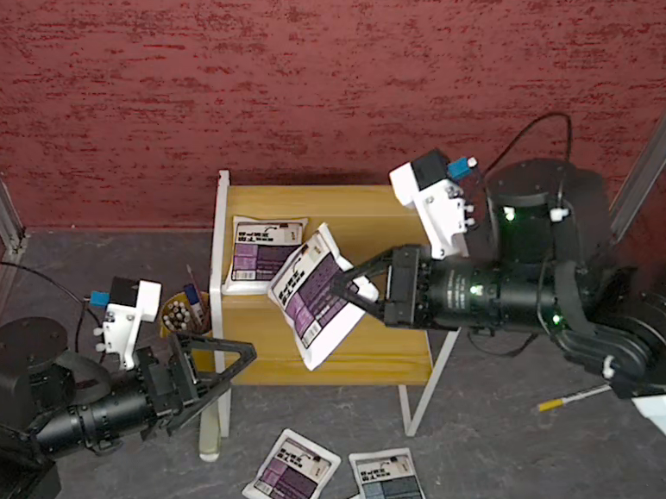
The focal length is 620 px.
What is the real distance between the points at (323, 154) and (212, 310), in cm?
52.8
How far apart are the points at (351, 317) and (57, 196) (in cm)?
84.9
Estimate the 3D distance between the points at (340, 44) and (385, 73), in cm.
8.8
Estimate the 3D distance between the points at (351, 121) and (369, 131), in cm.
4.1
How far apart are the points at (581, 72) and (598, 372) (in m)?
0.783
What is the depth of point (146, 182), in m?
1.178
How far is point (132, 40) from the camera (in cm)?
96.2
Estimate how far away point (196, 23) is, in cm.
93.5
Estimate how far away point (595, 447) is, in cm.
95.8
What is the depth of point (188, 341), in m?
0.528
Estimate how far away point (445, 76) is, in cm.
100.1
